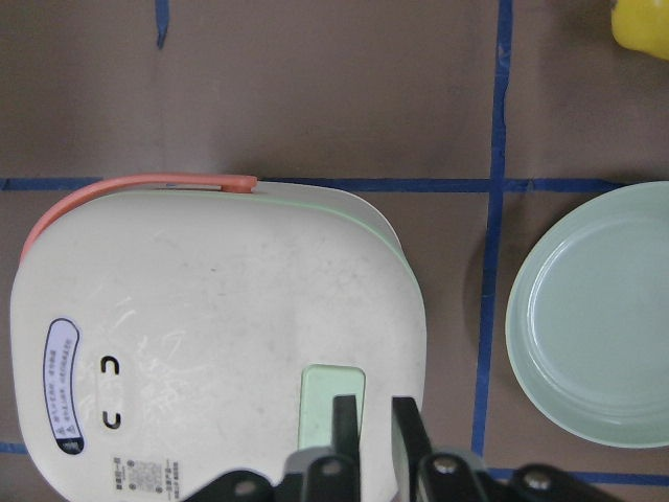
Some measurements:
<question>depth from camera for the spot at 379,98
(in centimetres) A rough figure will do. Don't use digits.</question>
<answer>thirty-five centimetres</answer>
<question>depth from camera for the spot at 414,123
(in centimetres) A rough figure will do. Don't use digits.</question>
<answer>thirty-five centimetres</answer>
<question>depth from camera for the spot at 651,382
(in centimetres) A rough figure will do. Don't use digits.</question>
<answer>thirty-seven centimetres</answer>
<question>depth from camera for the spot at 84,170
(in centimetres) A rough figure will do. Don't use digits.</question>
<answer>thirty-eight centimetres</answer>
<question>depth from camera for the spot at 209,214
(in centimetres) A rough figure will do. Don't use digits.</question>
<answer>twenty centimetres</answer>
<question>depth from camera for the spot at 624,281
(in centimetres) A rough figure will do. Don't use digits.</question>
<answer>thirty-five centimetres</answer>
